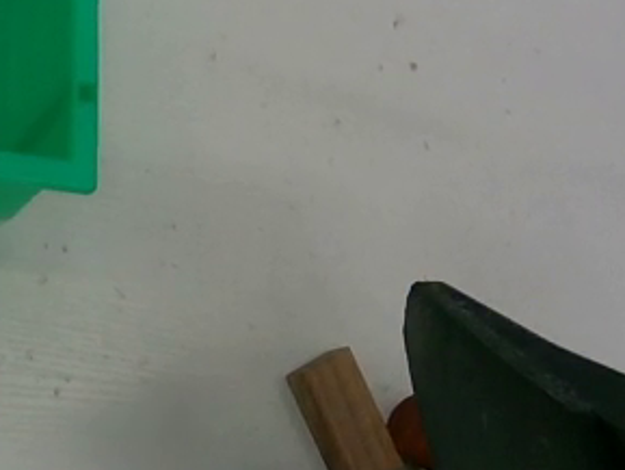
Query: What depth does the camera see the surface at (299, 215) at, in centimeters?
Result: 41.6 centimeters
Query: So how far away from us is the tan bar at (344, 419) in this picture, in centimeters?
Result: 38.1 centimeters
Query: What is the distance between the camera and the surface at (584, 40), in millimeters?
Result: 596 millimeters
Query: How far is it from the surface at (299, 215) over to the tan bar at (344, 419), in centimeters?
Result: 9.9 centimeters
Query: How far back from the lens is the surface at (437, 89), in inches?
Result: 19.7 inches
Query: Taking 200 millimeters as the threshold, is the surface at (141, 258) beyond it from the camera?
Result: yes
